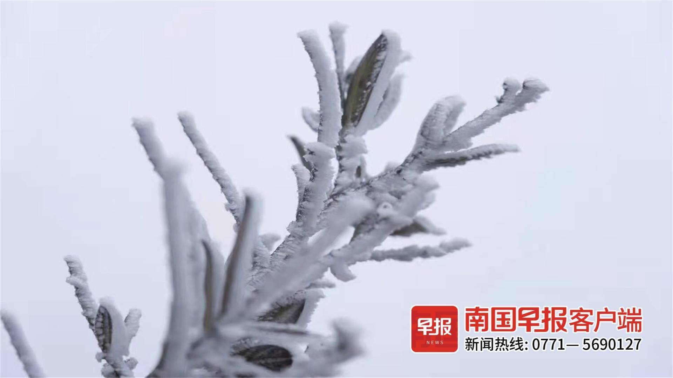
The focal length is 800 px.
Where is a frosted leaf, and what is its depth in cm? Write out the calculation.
Pixel: (371, 82)
Endpoints: (342, 133), (391, 32)
Apparent size = √((391 − 342)² + (133 − 32)²) = 112 px
True size ≈ 4.7 cm
Distance = focal length × true size ÷ apparent size = 800 × 4.7 ÷ 112 = 33.6 cm
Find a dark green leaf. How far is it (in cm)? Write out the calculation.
Pixel: (364, 82)
Endpoints: (342, 130), (383, 35)
Apparent size = √((383 − 342)² + (130 − 35)²) = 103 px
True size ≈ 4.3 cm
Distance = focal length × true size ÷ apparent size = 800 × 4.3 ÷ 103 = 33.4 cm
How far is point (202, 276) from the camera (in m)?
0.25
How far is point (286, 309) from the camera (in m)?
0.32
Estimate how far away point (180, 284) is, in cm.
23.5
